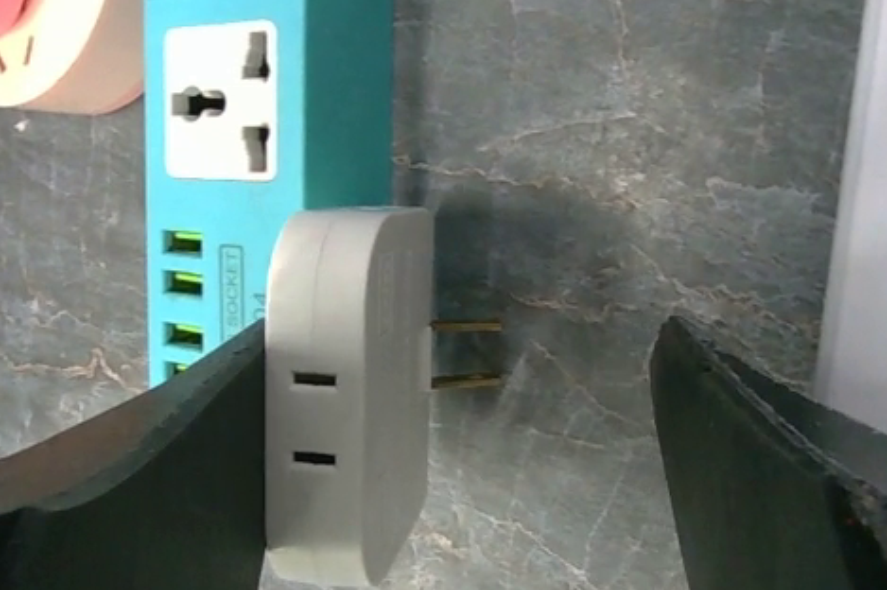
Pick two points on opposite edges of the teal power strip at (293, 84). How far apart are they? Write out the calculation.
True size ≈ 5.7 cm
Opposite edges: (146, 84), (392, 84)
Size in the image = 392 - 146 = 246 px
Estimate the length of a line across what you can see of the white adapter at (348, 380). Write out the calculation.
True size ≈ 6.2 cm
Opposite edges: (345, 585), (351, 211)
Size in the image = sqrt((351 - 345)^2 + (585 - 211)^2) = 374 px
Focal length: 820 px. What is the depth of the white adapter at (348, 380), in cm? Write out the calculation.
Depth = focal length * true size / size in the image = 820 * 6.2 / 374 = 13.6 cm
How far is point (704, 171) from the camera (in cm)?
15.9
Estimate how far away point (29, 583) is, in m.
0.06
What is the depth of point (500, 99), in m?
0.18
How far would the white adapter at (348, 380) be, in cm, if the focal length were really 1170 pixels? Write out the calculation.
Depth = focal length * true size / size in the image = 1170 * 6.2 / 374 = 19.4 cm
